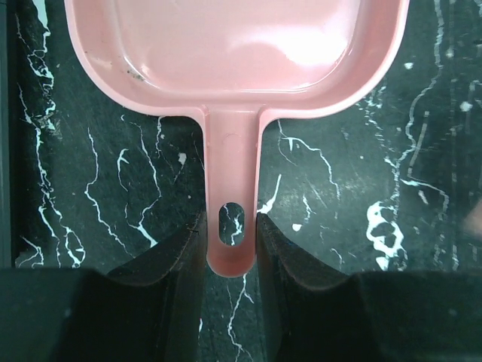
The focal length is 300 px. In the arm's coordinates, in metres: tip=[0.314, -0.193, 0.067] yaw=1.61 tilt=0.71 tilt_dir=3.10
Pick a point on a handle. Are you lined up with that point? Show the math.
Handle: pixel (231, 188)
Going straight down, the gripper lands at: (227, 198)
Offset right in the image: about -0.001 m
Offset up in the image: about 0.018 m
Image right, in the arm's axes = (cos(yaw), sin(yaw)) = (cos(1.61), sin(1.61)) = (-0.039, 0.999)
Image up, in the arm's axes = (-sin(yaw), cos(yaw)) = (-0.999, -0.039)
Move = offset right * image right + offset up * image up = -0.001 * (-0.039, 0.999) + 0.018 * (-0.999, -0.039) = (-0.018, -0.002) m
Target = tip + move = (0.314, -0.193) + (-0.018, -0.002) = (0.296, -0.195) m
Length of the move = sqrt((-0.018)^2 + (-0.002)^2) = 0.018 m
Lined up (within 0.02 m)? 0.018 < 0.02, so yes
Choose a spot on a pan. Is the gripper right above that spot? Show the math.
Pan: pixel (233, 45)
Going straight down, the gripper lands at: (227, 198)
Offset right in the image: about 0.001 m
Offset up in the image: about 0.087 m
Image right, in the arm's axes = (cos(yaw), sin(yaw)) = (cos(1.61), sin(1.61)) = (-0.039, 0.999)
Image up, in the arm's axes = (-sin(yaw), cos(yaw)) = (-0.999, -0.039)
Move = offset right * image right + offset up * image up = 0.001 * (-0.039, 0.999) + 0.087 * (-0.999, -0.039) = (-0.087, -0.002) m
Target = tip + move = (0.314, -0.193) + (-0.087, -0.002) = (0.227, -0.195) m
Length of the move = sqrt((-0.087)^2 + (-0.002)^2) = 0.087 m
Lined up (within 0.02 m)? 0.087 >= 0.02, so no
